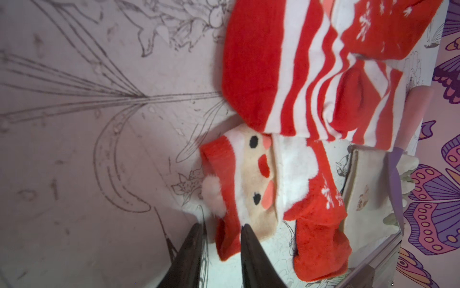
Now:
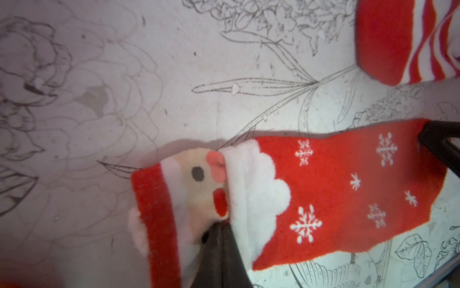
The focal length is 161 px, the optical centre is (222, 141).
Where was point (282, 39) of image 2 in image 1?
[75, 5]
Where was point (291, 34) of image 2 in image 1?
[99, 6]
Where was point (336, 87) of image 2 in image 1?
[180, 113]
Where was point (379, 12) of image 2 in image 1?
[247, 39]
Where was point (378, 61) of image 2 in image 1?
[238, 98]
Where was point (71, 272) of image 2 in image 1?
out of view
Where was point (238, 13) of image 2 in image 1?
out of view
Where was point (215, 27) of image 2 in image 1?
out of view
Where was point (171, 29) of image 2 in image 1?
out of view
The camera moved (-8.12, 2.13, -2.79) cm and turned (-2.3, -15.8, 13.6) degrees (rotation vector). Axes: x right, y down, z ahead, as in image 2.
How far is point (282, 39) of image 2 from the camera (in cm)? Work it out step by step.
Match in image 1: (75, 5)
Lens distortion: small, but non-square pixels can throw off triangulation
Estimated depth: about 9.7 cm
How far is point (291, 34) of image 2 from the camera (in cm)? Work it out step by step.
Match in image 1: (99, 6)
Lens distortion: small, but non-square pixels can throw off triangulation
Estimated depth: about 9.8 cm
